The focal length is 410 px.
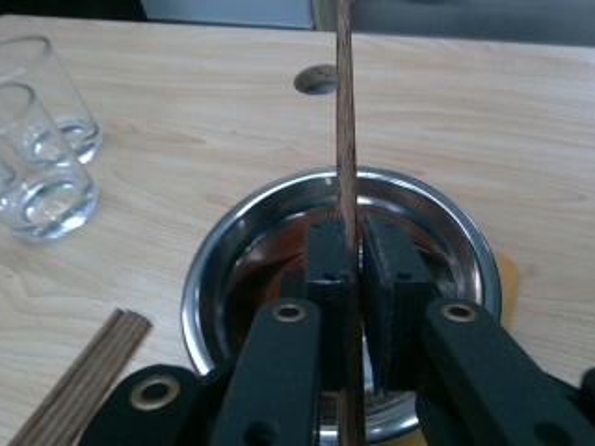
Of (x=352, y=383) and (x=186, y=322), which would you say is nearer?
(x=352, y=383)

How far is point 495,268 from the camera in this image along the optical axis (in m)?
0.16

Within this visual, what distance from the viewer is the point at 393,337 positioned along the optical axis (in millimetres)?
76

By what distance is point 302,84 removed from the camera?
1.200 feet

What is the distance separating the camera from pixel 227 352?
17.6 centimetres

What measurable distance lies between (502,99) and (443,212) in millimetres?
174

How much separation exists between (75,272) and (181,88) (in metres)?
0.21

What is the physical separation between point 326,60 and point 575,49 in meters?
0.22

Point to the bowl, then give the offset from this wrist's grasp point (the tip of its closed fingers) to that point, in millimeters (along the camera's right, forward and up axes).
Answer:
(231, 242), offset (-47, 94, -3)

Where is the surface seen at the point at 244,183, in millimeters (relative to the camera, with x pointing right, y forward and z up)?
(-38, 297, 29)

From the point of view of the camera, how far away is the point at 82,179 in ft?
0.96

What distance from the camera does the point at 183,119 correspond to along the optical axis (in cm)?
36.2

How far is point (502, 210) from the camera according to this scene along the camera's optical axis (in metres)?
0.24

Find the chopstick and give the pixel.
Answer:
(344, 112)

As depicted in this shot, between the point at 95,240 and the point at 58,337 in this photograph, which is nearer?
the point at 58,337

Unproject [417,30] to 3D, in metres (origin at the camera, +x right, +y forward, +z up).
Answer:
(0.460, 1.517, 0.737)

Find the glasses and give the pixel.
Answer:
(25, 140)

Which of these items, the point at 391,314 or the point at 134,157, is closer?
the point at 391,314

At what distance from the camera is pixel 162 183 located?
31.2 centimetres

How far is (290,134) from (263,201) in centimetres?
12.5
